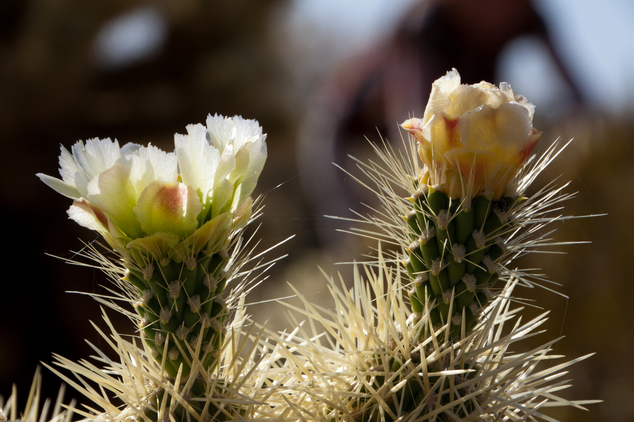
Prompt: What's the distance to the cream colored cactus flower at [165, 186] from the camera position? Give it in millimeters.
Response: About 103 mm.

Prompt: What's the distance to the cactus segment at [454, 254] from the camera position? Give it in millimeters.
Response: About 116 mm.

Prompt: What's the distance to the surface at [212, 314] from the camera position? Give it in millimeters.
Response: About 119 mm.

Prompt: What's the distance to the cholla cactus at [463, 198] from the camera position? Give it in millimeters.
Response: About 114 mm.

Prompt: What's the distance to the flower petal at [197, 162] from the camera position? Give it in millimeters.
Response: About 107 mm.

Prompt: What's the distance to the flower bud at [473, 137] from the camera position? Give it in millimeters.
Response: About 109 mm.

